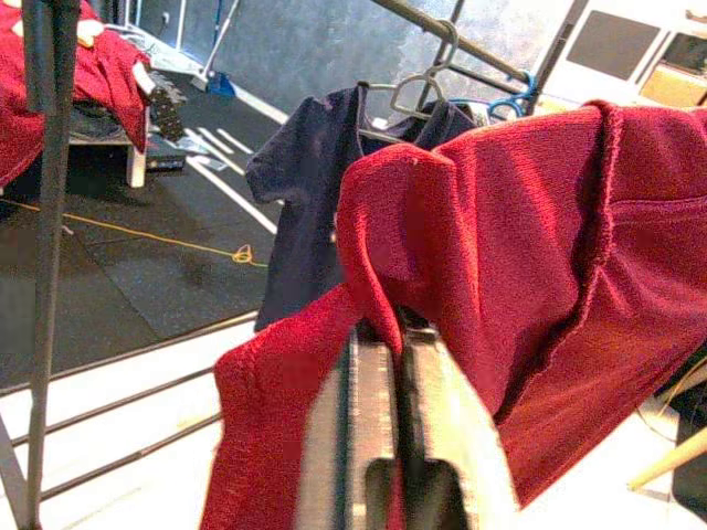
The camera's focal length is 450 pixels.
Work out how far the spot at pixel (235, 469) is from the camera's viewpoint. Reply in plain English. About 0.117 m from the camera.
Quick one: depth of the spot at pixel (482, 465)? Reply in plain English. Maybe 0.063 m.
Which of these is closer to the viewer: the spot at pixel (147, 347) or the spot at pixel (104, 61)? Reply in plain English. The spot at pixel (147, 347) is closer.
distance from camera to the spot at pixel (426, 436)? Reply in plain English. Approximately 0.065 m.
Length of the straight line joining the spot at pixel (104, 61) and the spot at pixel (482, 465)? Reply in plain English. approx 1.586 m
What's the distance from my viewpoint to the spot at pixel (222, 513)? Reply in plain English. The spot at pixel (222, 513) sits about 0.117 m away.
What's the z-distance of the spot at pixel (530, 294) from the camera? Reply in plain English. Roughly 0.121 m from the viewpoint.
